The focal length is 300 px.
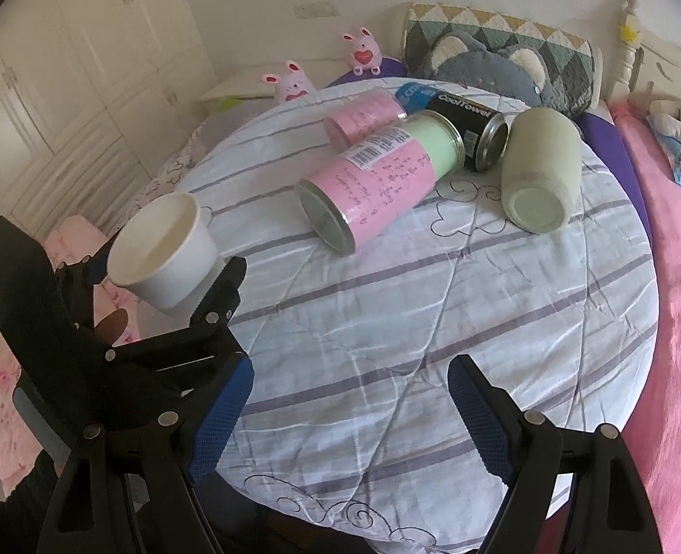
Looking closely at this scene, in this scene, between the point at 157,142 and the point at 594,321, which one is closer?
the point at 594,321

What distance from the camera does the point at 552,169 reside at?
0.165 m

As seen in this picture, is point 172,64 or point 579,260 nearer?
point 579,260

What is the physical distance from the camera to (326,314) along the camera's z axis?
201mm

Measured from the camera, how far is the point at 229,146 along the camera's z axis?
35.6 centimetres

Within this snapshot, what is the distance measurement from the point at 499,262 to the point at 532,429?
0.521ft

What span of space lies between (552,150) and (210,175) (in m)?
0.355

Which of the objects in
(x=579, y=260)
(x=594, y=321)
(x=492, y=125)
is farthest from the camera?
(x=492, y=125)

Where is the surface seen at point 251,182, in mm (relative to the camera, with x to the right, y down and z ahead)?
(-96, -101, 297)

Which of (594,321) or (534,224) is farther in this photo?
(534,224)

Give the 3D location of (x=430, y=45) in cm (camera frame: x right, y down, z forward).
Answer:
(29.3, -77.4, 73.8)

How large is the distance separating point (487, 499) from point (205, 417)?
15.3 centimetres

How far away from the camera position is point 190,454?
61mm

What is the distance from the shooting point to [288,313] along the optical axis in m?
0.206

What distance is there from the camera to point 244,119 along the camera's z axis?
1.013 meters

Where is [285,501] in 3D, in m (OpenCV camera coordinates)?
(-0.035, 0.138, 0.143)

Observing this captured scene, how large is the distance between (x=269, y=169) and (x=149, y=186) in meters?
1.275

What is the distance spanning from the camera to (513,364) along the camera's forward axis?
15.5 centimetres

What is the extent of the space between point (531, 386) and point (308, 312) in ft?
0.509

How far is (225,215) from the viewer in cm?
27.5

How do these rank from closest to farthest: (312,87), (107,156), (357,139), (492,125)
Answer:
1. (492,125)
2. (357,139)
3. (312,87)
4. (107,156)

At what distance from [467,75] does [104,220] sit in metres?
1.921

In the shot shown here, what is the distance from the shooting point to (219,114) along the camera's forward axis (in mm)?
1096
